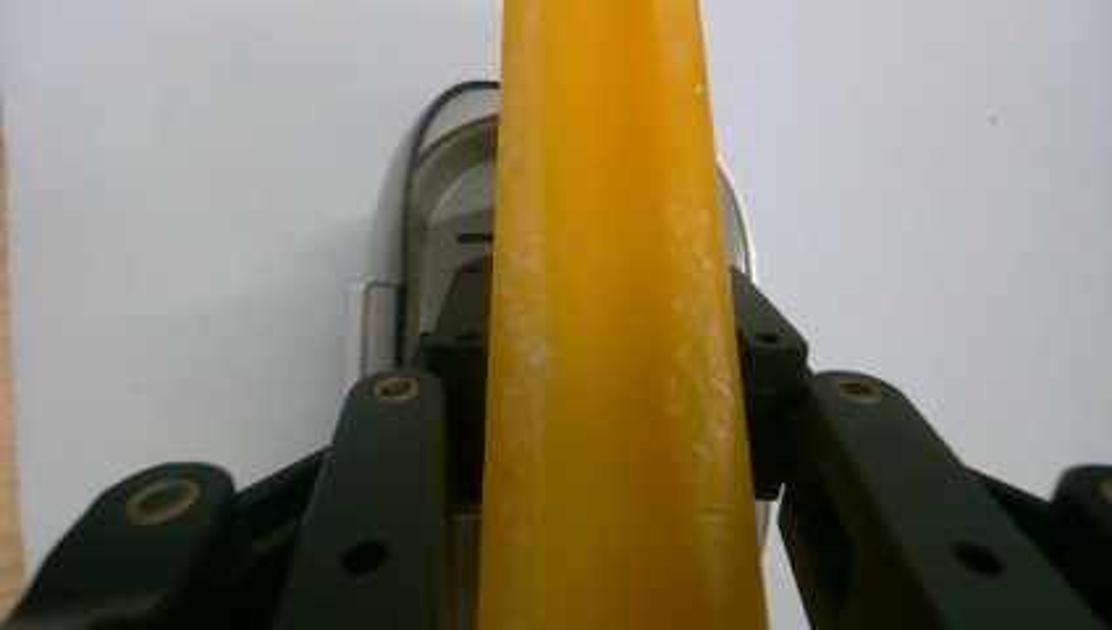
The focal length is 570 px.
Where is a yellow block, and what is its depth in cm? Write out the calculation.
Position in the image: (620, 523)
Edges: (494, 315), (730, 315)
Span in the image = 730 - 494 = 236 px
Real span ≈ 3.1 cm
Distance = focal length * real span / span in the image = 570 * 3.1 / 236 = 7.5 cm
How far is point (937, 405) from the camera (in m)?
0.205
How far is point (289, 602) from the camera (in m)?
0.048
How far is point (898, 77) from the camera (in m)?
0.236
